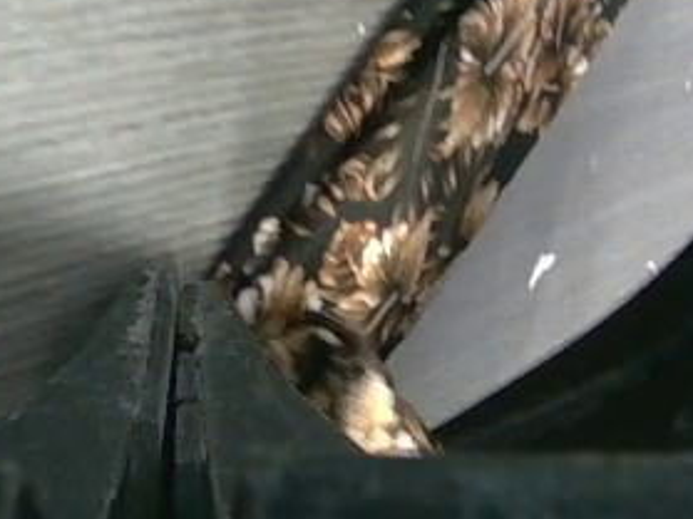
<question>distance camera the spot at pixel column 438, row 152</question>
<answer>Approximately 17.3 centimeters.</answer>
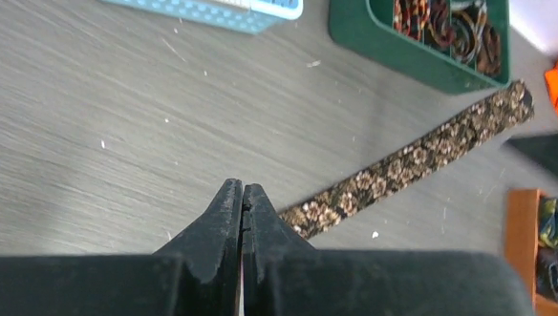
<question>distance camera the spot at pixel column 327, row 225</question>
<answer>Approximately 51.9 centimeters.</answer>
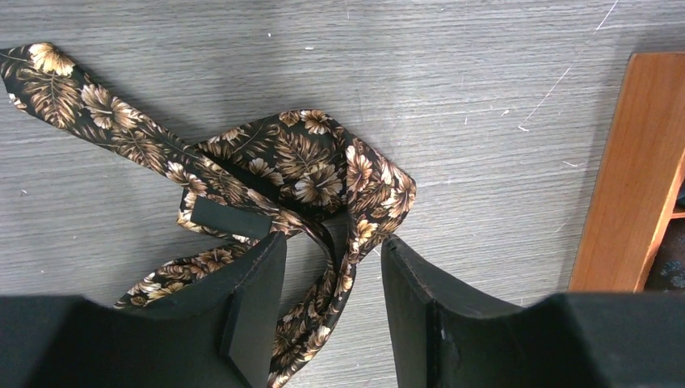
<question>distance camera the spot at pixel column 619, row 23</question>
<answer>Approximately 20.5 centimeters.</answer>
